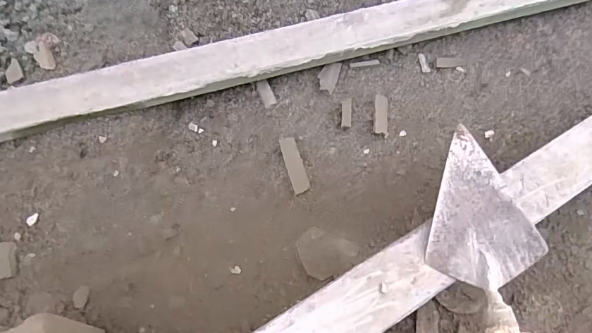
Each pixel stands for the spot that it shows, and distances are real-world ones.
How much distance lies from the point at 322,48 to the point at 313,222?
0.331 m

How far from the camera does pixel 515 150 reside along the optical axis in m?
0.813

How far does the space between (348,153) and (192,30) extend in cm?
42.0

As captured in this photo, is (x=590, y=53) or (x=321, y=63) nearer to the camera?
(x=321, y=63)

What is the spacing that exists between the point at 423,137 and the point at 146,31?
1.921 feet

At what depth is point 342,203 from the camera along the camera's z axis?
0.745 m

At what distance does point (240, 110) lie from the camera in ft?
2.742

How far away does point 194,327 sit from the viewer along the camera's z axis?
2.209ft

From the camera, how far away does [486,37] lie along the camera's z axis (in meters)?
0.920

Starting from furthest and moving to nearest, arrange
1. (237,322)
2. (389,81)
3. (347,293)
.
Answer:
(389,81), (237,322), (347,293)

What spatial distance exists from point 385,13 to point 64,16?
24.75 inches

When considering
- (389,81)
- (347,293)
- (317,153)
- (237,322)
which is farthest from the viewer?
(389,81)

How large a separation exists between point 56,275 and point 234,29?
0.574 meters

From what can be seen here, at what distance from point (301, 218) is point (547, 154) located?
0.387 metres

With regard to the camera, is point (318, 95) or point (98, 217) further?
point (318, 95)

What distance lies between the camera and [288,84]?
33.65 inches

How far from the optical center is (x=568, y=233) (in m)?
0.746

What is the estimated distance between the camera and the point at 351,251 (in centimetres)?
71.9

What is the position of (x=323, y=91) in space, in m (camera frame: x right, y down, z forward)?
(0.055, -0.149, 0.844)

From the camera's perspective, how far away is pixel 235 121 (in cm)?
82.6

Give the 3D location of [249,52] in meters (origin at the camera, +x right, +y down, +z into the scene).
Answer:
(-0.086, -0.212, 0.793)

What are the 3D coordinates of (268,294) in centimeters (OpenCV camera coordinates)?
(-4.4, 20.8, 69.1)
